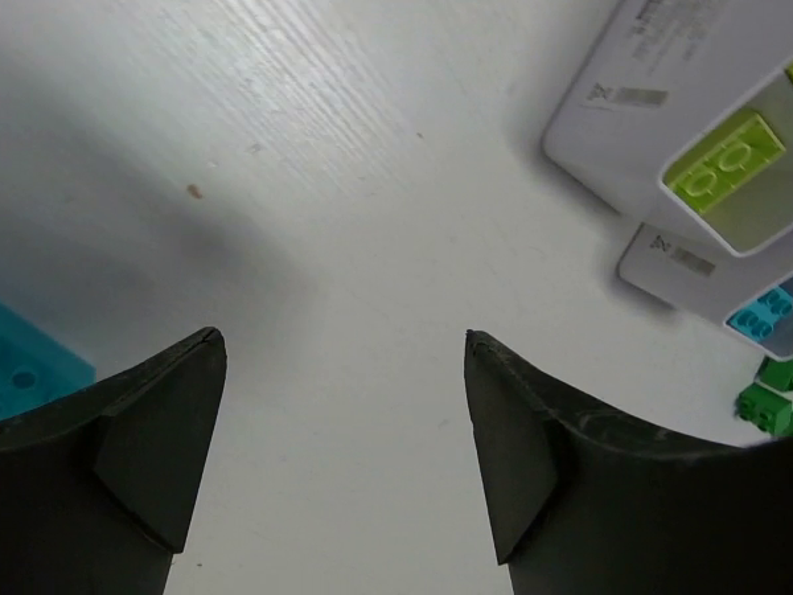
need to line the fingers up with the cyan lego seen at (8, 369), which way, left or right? left
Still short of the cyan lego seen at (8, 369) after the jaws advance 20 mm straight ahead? no
